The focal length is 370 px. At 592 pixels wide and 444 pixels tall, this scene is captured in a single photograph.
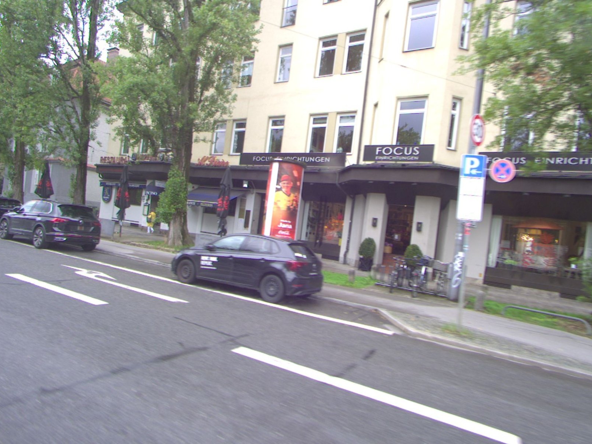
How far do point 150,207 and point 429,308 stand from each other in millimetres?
22091

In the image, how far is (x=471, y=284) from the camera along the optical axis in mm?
15740

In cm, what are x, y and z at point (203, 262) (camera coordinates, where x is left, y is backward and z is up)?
(226, -898, -95)

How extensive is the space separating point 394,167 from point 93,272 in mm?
11593

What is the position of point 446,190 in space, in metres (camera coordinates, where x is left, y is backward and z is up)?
(-6.43, -15.49, 1.29)

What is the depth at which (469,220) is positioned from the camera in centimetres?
680

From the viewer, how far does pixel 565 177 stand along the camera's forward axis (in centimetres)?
1314

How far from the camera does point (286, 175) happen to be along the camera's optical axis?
14263mm

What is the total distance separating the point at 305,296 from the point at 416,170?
8.39 meters

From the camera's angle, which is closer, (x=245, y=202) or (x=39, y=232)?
(x=39, y=232)

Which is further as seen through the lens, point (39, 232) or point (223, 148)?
point (223, 148)

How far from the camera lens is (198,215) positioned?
25441 millimetres

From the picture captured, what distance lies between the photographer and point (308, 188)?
2043 centimetres

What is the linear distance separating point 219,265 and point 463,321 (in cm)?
542

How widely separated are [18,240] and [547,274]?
75.0 ft

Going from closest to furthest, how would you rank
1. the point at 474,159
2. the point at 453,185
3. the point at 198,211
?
the point at 474,159 < the point at 453,185 < the point at 198,211

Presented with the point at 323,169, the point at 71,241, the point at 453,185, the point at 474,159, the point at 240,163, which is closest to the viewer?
the point at 474,159

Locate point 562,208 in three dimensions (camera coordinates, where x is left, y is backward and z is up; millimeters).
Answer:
(-10533, -14113, 510)

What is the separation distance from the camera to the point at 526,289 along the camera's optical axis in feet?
47.9

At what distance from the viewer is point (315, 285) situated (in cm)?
841

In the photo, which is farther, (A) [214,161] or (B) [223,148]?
(B) [223,148]

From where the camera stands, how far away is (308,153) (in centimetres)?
2110

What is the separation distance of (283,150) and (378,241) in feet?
27.7
